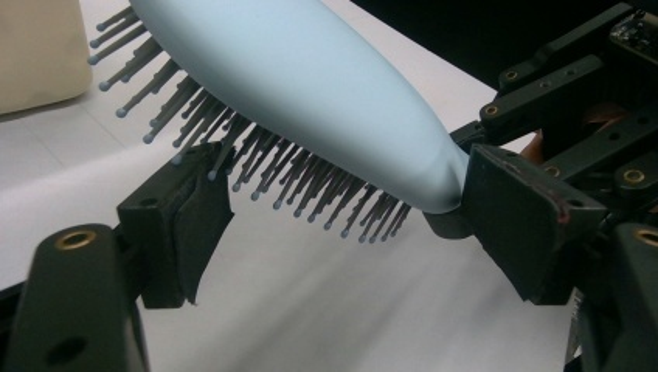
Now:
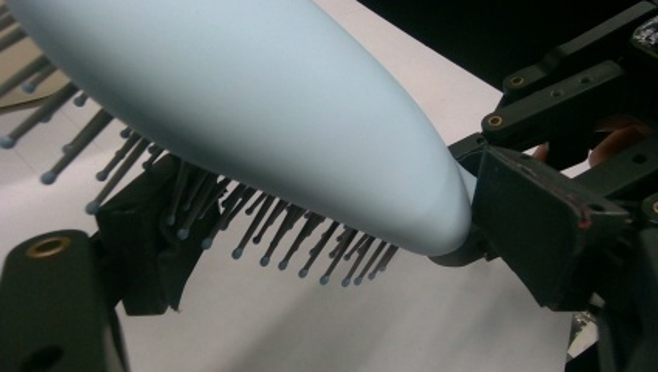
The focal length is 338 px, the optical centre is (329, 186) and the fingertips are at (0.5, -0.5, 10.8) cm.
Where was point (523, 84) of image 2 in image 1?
[516, 78]
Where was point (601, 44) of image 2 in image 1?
[584, 40]
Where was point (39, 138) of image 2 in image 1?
[67, 135]
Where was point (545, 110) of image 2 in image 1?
[535, 100]
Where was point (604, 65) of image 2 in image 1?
[587, 59]
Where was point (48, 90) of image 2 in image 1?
[75, 91]
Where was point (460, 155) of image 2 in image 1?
[460, 140]
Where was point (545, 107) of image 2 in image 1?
[535, 97]
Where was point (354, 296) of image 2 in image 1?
[363, 277]
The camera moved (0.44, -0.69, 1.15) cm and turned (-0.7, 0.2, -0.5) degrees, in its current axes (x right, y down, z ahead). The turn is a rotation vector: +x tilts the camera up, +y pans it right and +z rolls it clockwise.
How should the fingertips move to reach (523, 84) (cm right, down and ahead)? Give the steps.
Match in image 1: (516, 78)
Lens distortion: small
Corrected for the turn = (516, 78) rotated by (0.7, -0.2, 0.5) degrees = (516, 75)
Shift in y = 75 − 84 = -9 px, too small to triangulate
Estimated depth ≈ 13.5 cm
Right of the camera = (x − centre x) × depth / focal length = (523 − 329) × 13.5 / 338 = 7.7 cm
Down from the camera = (y − centre y) × depth / focal length = (84 − 186) × 13.5 / 338 = -4.1 cm
From the fingertips = (right, down, depth) − fingertips = (7.7, -4.1, 13.5) − (0.5, -0.5, 10.8) = (7.2, -3.6, 2.7) cm
Is that point where the fingertips would close? no
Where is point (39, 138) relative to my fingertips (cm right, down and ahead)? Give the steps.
Match in image 1: (67, 135)
Lens distortion: small
Corrected for the turn = (67, 135) rotated by (0.7, -0.2, 0.5) degrees = (65, 128)
Shift in x = 65 − 39 = 26 px
Pixels from centre = 65 − 329 = -264 px
Depth = (focal length × move right − pixels from centre × move ahead) / shift = (338 × 0.44 − (-264) × 1.15) / 26 = (148.72 − (-303.6)) / 26 = 452.32 / 26 = 17.4 cm
Right of the camera ≈ -15.1 cm
Down from the camera ≈ -2.5 cm
From the fingertips = (right, down, depth) − fingertips = (-15.1, -2.5, 17.4) − (0.5, -0.5, 10.8) = (-15.6, -2.0, 6.6) cm
Is that point where the fingertips would close? no
